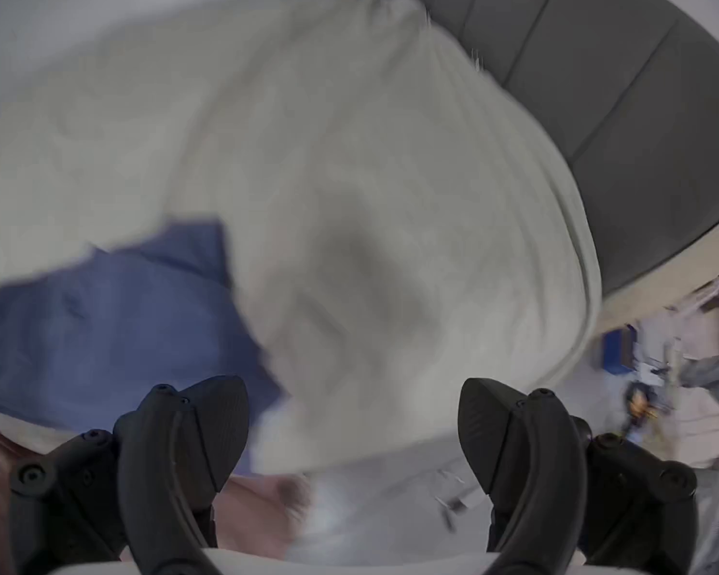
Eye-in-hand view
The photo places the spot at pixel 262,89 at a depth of 26.7 centimeters.
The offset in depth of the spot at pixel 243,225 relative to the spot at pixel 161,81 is -4.7 centimeters.
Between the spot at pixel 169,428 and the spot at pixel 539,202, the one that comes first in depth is the spot at pixel 169,428.
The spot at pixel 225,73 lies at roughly 27.1 centimeters from the camera.
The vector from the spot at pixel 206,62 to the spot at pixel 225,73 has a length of 6.9 centimeters.
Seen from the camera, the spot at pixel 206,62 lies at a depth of 28.0 centimeters.
